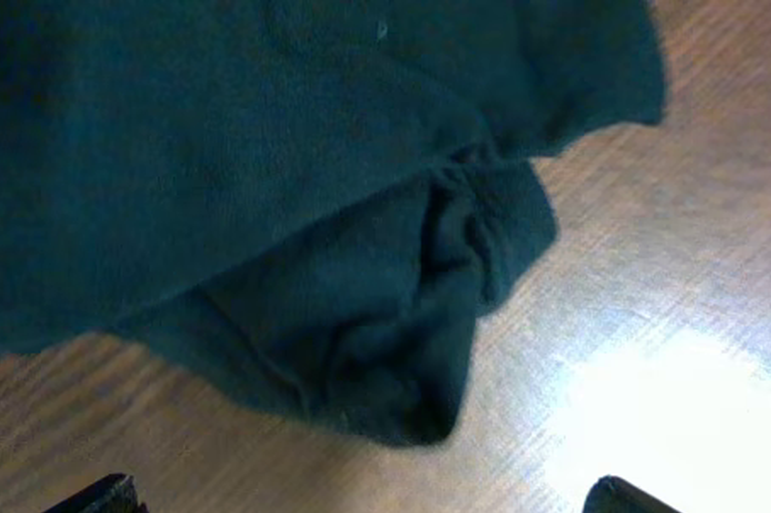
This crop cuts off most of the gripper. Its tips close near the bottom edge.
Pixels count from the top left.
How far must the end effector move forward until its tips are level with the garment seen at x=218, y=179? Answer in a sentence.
Moving straight along its axis, the tool tip reaches the level of the garment seen at x=218, y=179 after 2.6in.
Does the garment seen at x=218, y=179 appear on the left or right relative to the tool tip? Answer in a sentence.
To reach the garment seen at x=218, y=179, the hand has to go left.
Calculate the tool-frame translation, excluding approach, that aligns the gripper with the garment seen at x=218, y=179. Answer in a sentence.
The in-plane displacement from the gripper axis to the garment seen at x=218, y=179 amounts to 1.4in left and 1.7in up.
